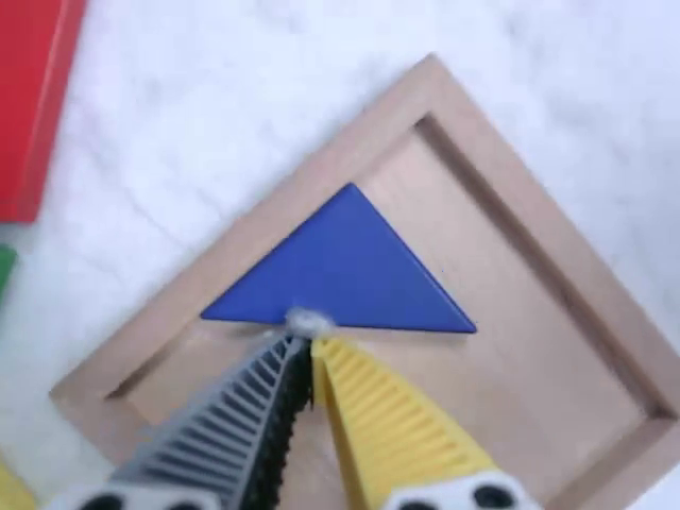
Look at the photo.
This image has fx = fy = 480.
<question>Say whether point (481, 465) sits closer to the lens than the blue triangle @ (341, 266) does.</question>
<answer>Yep</answer>
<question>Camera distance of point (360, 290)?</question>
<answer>I'd estimate 0.116 m.</answer>
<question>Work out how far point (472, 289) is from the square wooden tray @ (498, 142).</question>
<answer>approx 0.037 m</answer>
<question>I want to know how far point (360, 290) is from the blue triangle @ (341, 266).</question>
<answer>Roughly 0.008 m.</answer>
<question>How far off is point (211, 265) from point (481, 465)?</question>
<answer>I'd say 0.071 m.</answer>
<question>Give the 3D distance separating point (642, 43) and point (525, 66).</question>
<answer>Roughly 0.032 m.</answer>
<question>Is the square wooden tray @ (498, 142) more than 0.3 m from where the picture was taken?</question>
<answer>Nope</answer>
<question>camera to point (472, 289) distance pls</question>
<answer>About 0.125 m.</answer>
